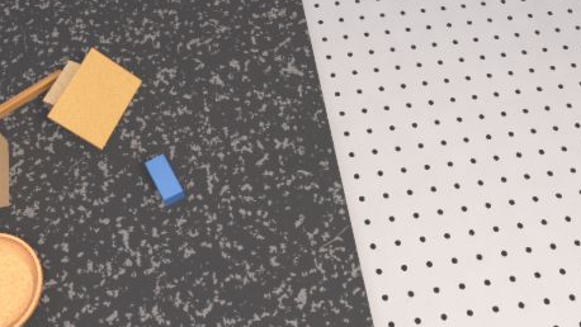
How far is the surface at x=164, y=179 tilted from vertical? 90 degrees
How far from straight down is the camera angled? 24 degrees
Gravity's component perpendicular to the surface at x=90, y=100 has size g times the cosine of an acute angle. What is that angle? 33 degrees
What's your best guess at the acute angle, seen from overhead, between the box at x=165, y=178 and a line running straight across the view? 60 degrees
